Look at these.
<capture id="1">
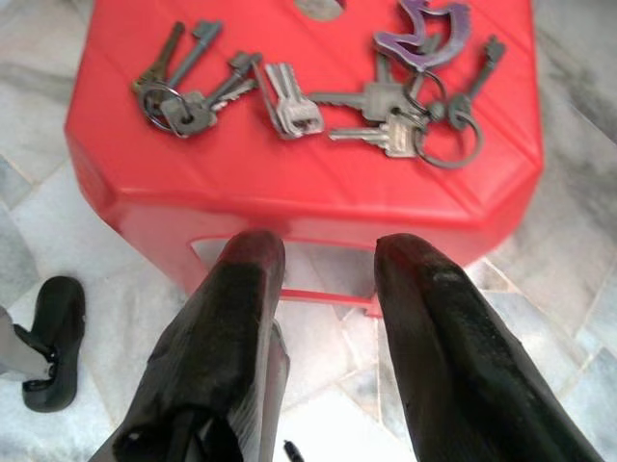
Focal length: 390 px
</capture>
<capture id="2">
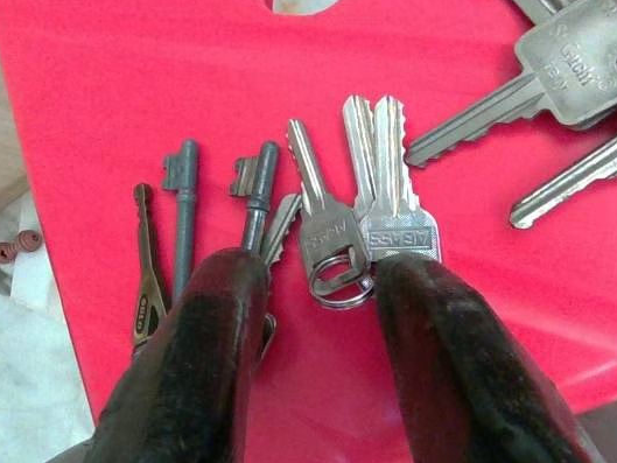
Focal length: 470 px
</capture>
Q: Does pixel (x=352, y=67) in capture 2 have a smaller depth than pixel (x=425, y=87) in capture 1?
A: Yep
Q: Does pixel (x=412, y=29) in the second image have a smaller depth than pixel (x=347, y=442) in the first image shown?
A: Yep
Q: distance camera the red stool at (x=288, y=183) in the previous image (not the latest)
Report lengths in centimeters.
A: 20.8
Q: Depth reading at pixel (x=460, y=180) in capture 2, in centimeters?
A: 11.0
